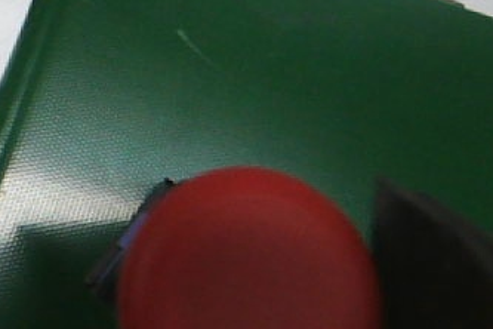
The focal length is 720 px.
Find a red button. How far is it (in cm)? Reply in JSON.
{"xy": [252, 303], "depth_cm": 10.8}
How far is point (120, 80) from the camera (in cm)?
18.7
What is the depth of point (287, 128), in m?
0.187
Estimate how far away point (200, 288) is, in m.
0.108
